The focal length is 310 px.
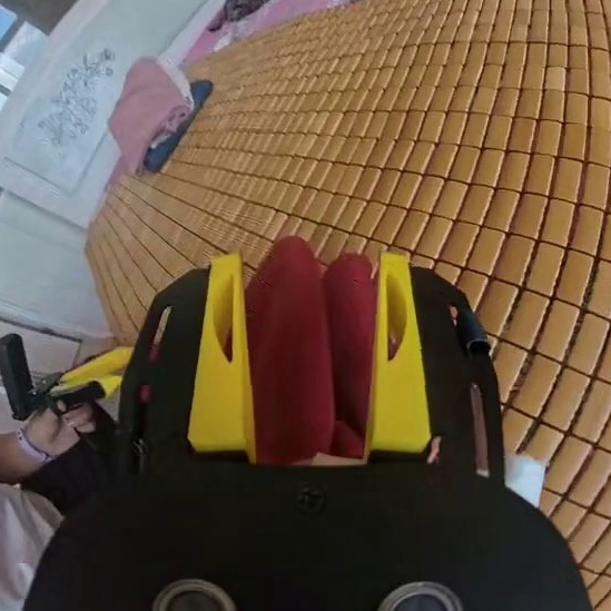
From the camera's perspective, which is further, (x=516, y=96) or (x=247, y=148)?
(x=247, y=148)

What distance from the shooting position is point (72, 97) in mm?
775

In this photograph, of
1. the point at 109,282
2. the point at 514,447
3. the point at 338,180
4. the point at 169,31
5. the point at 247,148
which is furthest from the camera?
the point at 169,31

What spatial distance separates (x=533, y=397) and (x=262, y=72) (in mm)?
659

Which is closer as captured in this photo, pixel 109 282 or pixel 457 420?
pixel 457 420

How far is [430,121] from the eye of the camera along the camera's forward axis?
26.4cm

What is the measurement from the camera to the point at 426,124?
265 mm

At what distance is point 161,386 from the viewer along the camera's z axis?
73mm

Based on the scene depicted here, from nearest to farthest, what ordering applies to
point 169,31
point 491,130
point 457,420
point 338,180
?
point 457,420 < point 491,130 < point 338,180 < point 169,31

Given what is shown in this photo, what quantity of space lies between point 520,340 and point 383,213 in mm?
163

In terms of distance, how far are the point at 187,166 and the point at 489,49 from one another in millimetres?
553

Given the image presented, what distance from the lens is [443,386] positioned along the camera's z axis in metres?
0.072

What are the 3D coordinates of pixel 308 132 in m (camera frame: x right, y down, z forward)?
(0.004, -0.223, 0.369)

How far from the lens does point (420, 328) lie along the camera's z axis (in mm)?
83

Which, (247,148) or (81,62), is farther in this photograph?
(81,62)

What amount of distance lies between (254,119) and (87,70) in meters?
0.923

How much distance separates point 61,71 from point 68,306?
102.5cm

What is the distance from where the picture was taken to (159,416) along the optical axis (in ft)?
0.222

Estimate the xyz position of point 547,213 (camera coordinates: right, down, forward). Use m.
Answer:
(0.181, -0.062, 0.186)

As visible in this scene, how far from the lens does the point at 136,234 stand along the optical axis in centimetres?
61.7

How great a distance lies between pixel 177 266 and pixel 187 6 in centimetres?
118.9

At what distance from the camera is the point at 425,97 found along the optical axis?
0.271 m

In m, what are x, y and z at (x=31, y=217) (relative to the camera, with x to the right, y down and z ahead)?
(-1.132, -0.308, 0.967)
